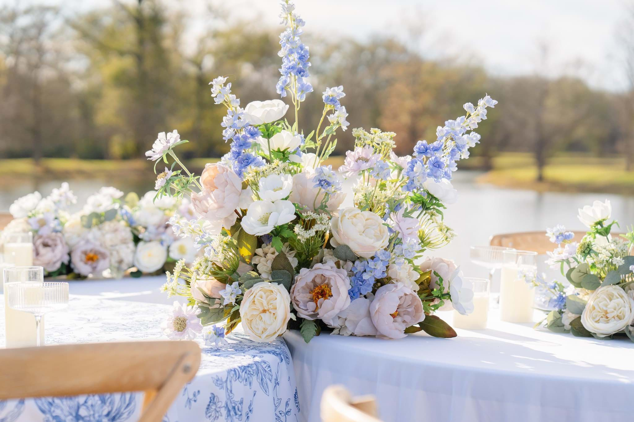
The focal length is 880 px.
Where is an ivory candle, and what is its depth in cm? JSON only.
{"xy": [19, 322], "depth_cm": 165.9}
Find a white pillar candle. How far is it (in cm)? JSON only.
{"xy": [516, 295], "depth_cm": 192.2}
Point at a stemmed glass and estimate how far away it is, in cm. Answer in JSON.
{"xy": [36, 298], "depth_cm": 158.8}
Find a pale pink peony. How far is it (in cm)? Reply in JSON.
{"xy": [218, 195], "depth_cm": 163.4}
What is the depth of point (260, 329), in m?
1.621
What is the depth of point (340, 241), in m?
1.662
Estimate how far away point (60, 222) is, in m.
2.495
